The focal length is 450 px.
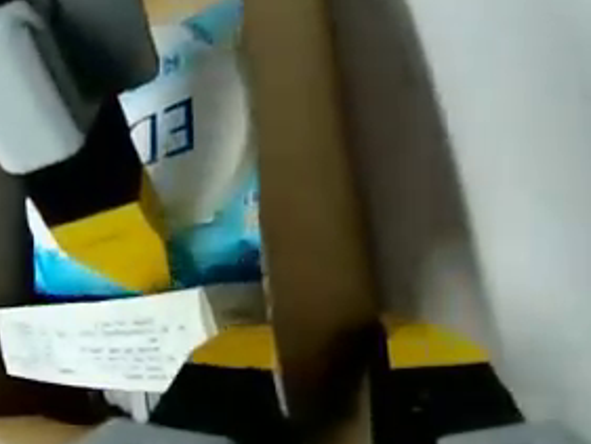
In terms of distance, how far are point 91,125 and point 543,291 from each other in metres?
0.140

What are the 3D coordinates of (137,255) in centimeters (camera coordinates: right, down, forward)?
(-4.2, 1.0, 11.5)

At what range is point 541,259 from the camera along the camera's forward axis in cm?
13.4

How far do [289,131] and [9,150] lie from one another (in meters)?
0.066

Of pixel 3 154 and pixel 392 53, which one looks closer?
pixel 3 154

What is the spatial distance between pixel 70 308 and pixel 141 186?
61 millimetres

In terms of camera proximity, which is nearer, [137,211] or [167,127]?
[137,211]

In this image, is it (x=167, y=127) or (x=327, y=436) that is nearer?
(x=327, y=436)

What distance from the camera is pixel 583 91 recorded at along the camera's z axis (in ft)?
0.436

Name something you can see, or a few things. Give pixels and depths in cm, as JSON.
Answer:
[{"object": "white carton", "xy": [110, 337], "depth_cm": 12.4}, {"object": "wipes pack", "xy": [209, 144], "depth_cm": 12.3}, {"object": "white tabletop", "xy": [568, 83], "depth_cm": 13.6}]

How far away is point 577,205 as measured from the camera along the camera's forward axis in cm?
13.0

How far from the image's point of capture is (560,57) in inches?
5.45

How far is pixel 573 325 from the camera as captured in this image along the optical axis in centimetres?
12.5

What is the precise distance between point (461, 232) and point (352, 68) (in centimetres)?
8.3

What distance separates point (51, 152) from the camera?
0.249ft

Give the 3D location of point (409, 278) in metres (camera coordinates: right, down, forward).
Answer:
(0.040, 0.021, 0.154)

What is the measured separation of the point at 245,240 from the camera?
12.3cm

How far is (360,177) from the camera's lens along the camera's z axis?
169mm
